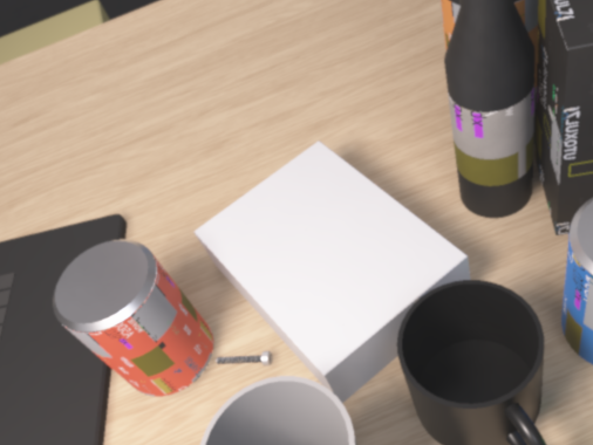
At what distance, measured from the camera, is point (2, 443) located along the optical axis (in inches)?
20.11

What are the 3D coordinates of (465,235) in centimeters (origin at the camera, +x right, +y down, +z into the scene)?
(13.7, 1.1, 52.5)

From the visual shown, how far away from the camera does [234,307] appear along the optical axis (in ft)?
1.788

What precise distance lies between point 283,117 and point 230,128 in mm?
56

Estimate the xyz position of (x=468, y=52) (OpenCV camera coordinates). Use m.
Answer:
(0.109, -0.108, 0.422)

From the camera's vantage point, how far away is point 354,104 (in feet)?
2.166

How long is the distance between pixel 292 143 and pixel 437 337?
274 mm

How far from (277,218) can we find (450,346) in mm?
167

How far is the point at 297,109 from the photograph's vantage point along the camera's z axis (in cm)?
67.9

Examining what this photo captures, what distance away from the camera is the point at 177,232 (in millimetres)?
617

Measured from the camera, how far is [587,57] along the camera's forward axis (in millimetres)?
375

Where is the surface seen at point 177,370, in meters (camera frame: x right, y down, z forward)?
(-0.087, 0.109, 0.487)

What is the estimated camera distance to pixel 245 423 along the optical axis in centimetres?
37.5

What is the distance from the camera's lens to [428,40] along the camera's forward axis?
692 millimetres

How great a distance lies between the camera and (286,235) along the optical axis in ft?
1.677

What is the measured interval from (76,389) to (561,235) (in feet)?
1.301
